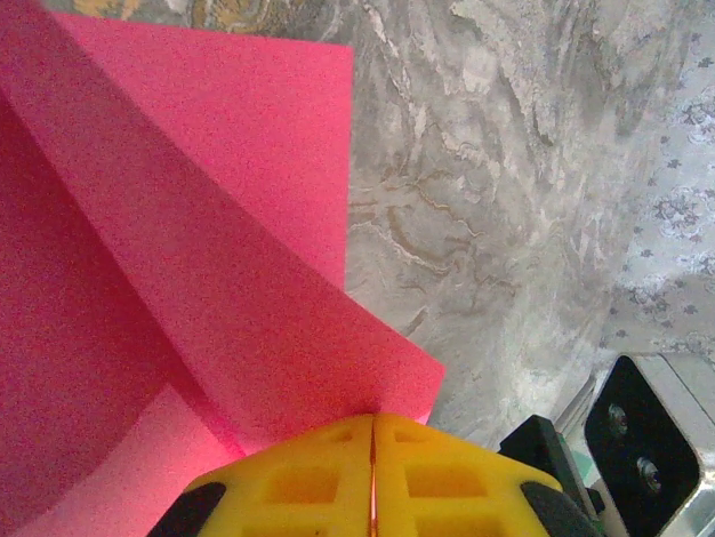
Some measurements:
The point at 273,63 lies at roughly 8cm from the camera.
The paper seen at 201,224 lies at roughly 7cm from the camera.
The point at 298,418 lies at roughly 8cm from the camera.
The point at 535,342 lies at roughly 31cm from the camera.
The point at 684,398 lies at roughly 12cm from the camera.
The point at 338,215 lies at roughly 11cm from the camera.
